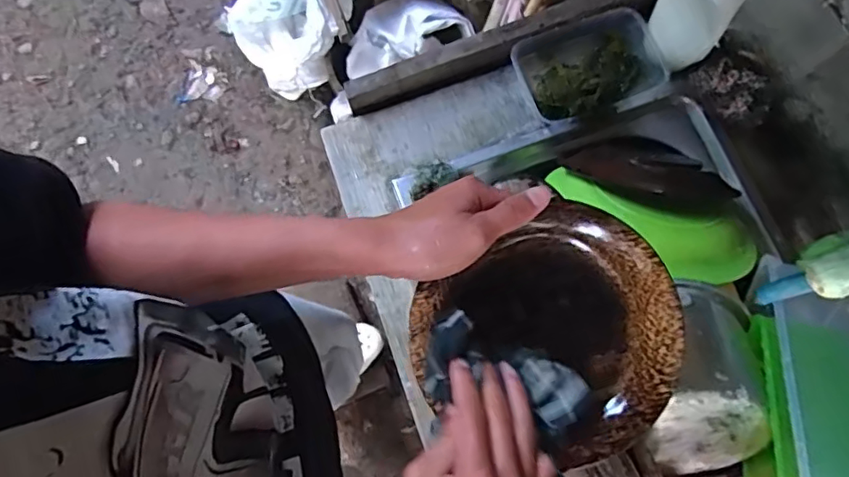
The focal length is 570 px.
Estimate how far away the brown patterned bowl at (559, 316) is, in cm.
41.2
